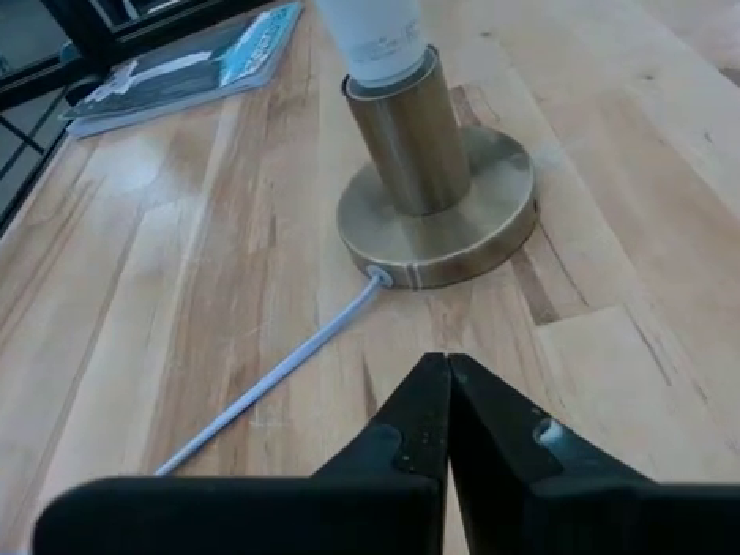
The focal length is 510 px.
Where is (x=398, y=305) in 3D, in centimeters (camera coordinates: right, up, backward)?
(1.1, -1.1, -20.1)

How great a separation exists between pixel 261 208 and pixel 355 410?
6.12 inches

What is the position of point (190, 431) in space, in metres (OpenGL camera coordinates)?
(-0.066, -0.057, -0.192)

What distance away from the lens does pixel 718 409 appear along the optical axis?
0.129 meters

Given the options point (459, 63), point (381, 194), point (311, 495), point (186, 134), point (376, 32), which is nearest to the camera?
point (311, 495)

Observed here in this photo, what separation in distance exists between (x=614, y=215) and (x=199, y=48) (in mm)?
446

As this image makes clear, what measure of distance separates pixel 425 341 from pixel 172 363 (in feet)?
0.371

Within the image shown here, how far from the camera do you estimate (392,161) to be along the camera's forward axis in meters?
0.196

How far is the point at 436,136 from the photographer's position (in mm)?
190

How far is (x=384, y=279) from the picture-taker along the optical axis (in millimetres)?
211

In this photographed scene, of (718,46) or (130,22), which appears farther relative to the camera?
(130,22)

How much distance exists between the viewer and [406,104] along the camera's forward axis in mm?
178

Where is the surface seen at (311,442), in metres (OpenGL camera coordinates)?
(-0.019, -0.054, -0.169)

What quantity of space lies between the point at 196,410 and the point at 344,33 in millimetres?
146

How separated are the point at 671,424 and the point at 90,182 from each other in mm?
410

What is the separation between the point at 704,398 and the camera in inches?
5.20

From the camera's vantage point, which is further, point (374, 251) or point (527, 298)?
point (374, 251)

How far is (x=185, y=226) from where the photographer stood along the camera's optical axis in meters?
0.309

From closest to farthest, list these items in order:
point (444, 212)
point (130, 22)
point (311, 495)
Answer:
point (311, 495)
point (444, 212)
point (130, 22)

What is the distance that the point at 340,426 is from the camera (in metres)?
0.170

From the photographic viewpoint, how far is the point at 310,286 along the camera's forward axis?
230mm

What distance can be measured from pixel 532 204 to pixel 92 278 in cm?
24.8

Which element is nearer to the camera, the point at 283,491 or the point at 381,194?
the point at 283,491
